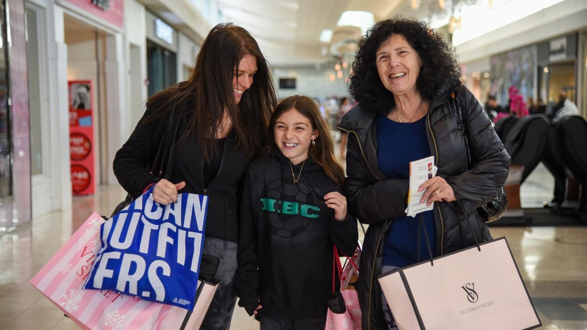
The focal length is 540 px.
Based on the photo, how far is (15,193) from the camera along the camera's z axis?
660 centimetres

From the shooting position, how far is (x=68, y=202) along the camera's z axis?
7.93 meters

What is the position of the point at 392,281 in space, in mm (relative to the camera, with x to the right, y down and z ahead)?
(322, 380, 1748)

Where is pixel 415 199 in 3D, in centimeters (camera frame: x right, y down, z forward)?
(41, 12, 180)

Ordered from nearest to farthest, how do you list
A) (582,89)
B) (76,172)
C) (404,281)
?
(404,281) < (76,172) < (582,89)

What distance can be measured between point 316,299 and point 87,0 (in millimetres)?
8129

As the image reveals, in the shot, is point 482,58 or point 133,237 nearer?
point 133,237

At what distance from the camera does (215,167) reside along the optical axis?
1.99 m

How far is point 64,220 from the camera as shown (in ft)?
22.8

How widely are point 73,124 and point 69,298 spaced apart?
8045 mm

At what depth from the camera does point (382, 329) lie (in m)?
2.03

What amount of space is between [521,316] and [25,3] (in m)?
7.23

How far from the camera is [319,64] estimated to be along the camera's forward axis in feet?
166

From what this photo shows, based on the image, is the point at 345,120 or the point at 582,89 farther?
the point at 582,89

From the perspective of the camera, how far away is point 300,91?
53.3 m

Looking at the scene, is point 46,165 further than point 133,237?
Yes

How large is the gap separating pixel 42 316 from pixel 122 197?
5.38 meters

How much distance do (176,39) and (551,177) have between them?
11.9 meters

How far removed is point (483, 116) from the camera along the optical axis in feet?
6.35

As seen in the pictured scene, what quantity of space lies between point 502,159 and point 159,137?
126 cm

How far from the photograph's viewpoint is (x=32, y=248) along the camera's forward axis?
5.41 metres

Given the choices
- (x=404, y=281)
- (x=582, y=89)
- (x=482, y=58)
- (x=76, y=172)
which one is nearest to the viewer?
(x=404, y=281)

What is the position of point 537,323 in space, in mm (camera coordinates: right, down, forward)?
(823, 535, 1806)
